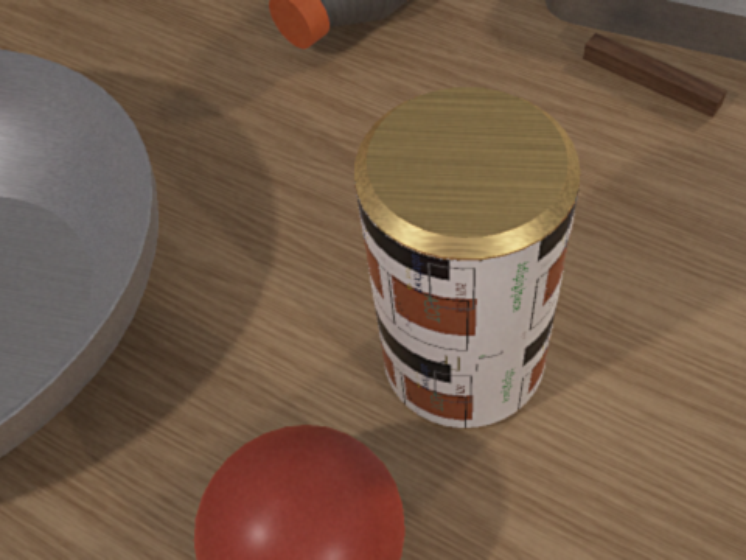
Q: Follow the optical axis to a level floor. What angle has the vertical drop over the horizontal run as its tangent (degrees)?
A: 56
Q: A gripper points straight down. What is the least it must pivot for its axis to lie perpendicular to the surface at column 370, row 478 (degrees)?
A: 51
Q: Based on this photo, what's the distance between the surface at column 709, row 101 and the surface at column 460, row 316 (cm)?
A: 22.8
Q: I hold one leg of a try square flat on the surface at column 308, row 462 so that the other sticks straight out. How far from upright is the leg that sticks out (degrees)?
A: 23
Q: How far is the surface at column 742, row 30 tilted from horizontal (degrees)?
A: 90
